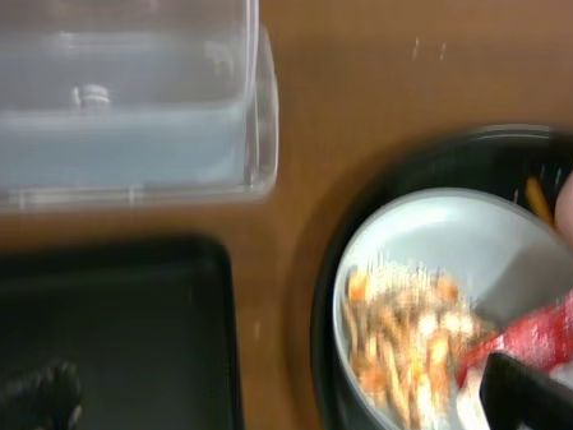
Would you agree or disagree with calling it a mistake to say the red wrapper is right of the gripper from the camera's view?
disagree
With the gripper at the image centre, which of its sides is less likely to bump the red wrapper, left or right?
left
